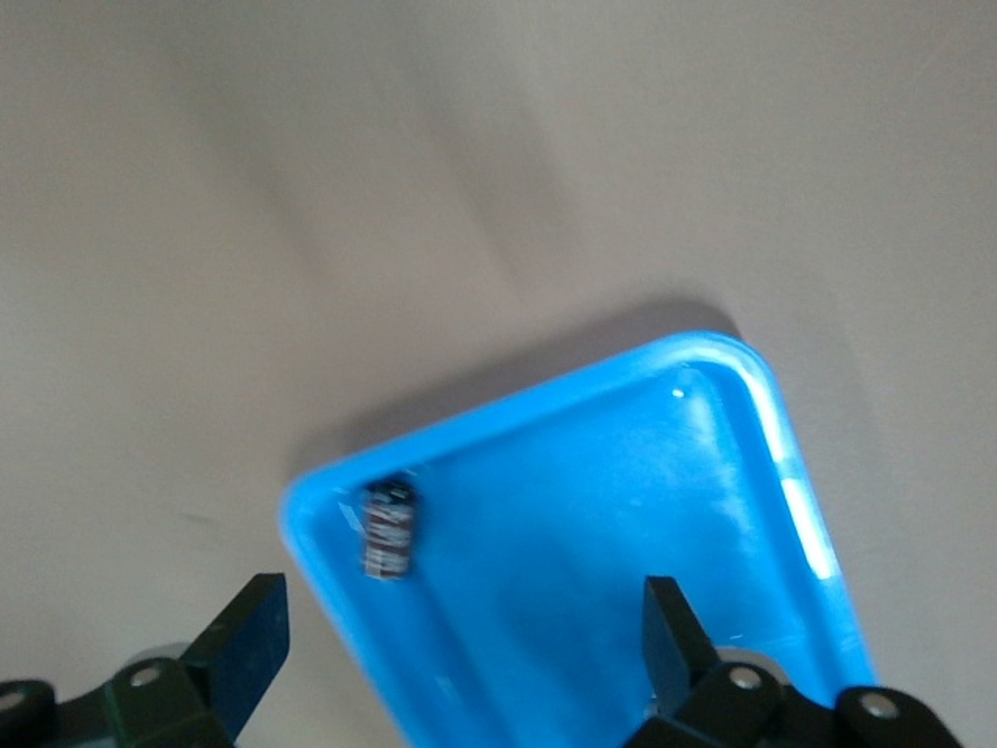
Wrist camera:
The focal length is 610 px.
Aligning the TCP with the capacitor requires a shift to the left.
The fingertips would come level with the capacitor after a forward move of 15.0 cm.
